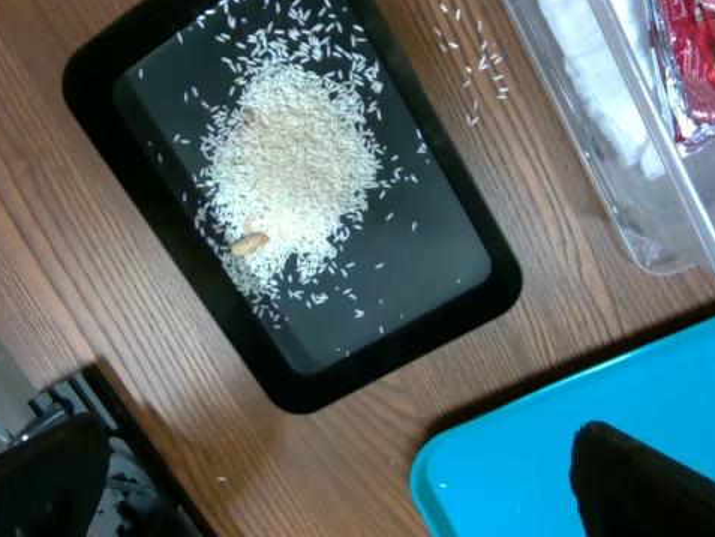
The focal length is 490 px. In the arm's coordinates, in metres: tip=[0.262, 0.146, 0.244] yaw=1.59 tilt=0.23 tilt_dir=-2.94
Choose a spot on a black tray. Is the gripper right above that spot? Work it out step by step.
Black tray: at (445, 287)
Going straight down, the gripper lands at: (357, 234)
Gap right in the image ≈ 0.063 m
Gap up in the image ≈ -0.037 m
Image right, in the arm's axes = (cos(yaw), sin(yaw)) = (cos(1.59), sin(1.59)) = (-0.019, 1.000)
Image up, in the arm's axes = (-sin(yaw), cos(yaw)) = (-1.000, -0.019)
Move = gap right · image right + gap up · image up = 0.063 · (-0.019, 1.000) + (-0.037) · (-1.000, -0.019) = (0.036, 0.064) m
Target = tip + move = (0.262, 0.146) + (0.036, 0.064) = (0.298, 0.210) m
Distance to move = √(0.036² + 0.064²) = 0.073 m
Lined up (within 0.02 m)? 0.073 ≥ 0.02, so no
